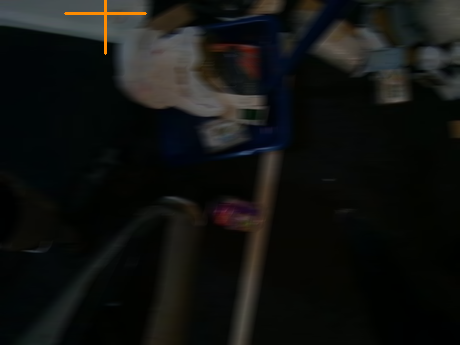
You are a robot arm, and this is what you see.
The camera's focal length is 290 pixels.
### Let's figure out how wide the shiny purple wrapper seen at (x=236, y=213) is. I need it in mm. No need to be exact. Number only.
64

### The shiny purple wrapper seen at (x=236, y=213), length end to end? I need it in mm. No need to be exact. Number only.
103

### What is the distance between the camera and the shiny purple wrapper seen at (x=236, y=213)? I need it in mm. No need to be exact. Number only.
584

